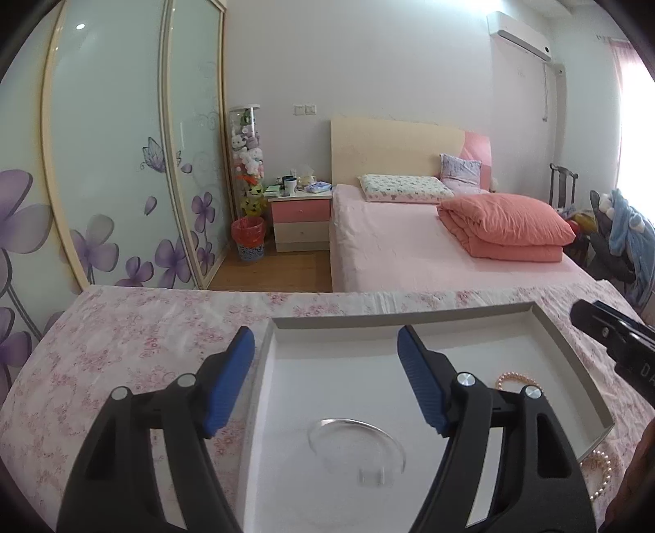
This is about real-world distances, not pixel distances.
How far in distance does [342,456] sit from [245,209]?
6.554 feet

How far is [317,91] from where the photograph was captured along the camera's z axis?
1.65m

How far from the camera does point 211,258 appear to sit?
167.3 cm

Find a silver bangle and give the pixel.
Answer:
(356, 447)

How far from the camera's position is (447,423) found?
0.06 metres

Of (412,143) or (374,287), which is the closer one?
(374,287)

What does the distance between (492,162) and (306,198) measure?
1.84 metres

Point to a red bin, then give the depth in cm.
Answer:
(248, 238), 177.0 cm

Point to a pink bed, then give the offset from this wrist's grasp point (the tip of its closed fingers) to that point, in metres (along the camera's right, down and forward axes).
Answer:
(430, 250), offset (0.467, -0.110, 0.934)

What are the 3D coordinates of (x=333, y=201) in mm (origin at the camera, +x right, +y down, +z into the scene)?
(51, -460, 1731)

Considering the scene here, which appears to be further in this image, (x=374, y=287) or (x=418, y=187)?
(x=418, y=187)

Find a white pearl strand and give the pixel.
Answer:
[605, 466]

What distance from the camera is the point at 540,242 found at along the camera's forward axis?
87.3 cm

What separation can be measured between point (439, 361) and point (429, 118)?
7.428 feet

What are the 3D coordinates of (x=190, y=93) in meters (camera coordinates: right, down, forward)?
(-0.868, -1.110, 1.143)

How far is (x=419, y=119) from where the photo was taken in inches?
68.99

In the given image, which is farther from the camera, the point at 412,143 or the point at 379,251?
the point at 412,143

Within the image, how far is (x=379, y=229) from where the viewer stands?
1243 millimetres

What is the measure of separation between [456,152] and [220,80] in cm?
207.0

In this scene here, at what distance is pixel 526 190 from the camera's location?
6.615 feet

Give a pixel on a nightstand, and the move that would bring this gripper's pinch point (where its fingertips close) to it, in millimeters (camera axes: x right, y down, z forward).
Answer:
(301, 222), offset (-185, -370, 1703)

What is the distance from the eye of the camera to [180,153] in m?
1.18

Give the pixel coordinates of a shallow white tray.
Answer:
(569, 345)
